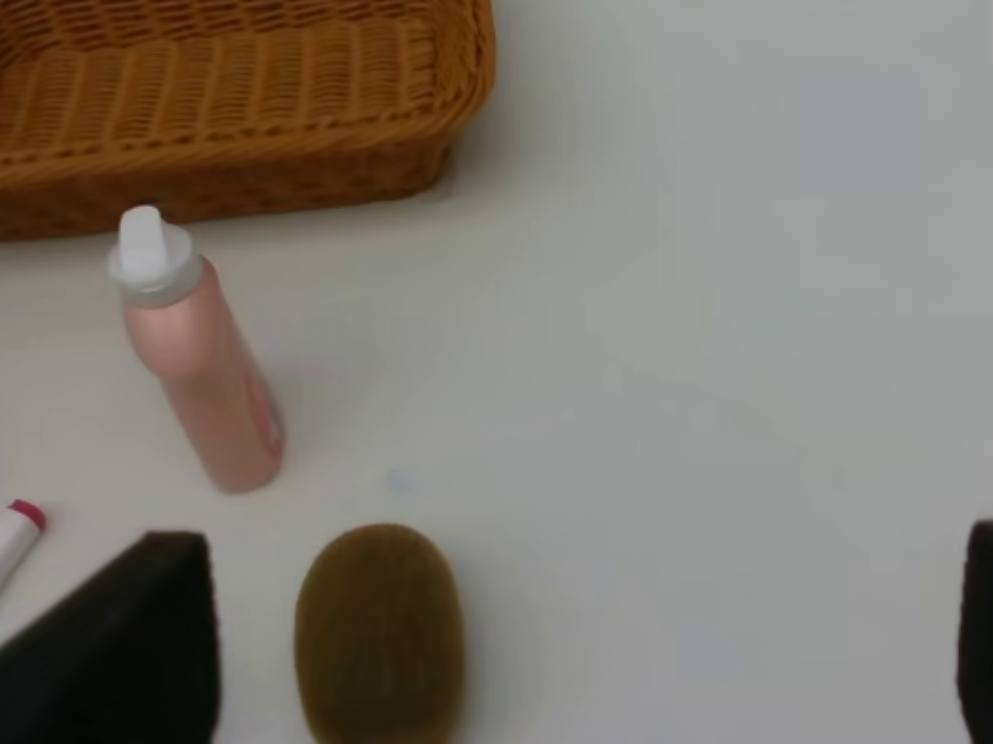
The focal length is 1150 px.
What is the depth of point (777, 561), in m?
0.406
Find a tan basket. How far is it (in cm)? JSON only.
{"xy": [284, 60], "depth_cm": 62.0}
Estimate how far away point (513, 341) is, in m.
0.482
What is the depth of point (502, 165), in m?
0.555
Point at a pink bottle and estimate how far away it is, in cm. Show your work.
Pixel: (178, 314)
Opposite edges: (149, 368), (239, 329)
Apparent size = sqrt((239 - 149)**2 + (368 - 329)**2) = 98 px
Real size ~ 3.2 cm
Distance from the camera = focal length * real size / apparent size = 1150 * 3.2 / 98 = 37.6 cm
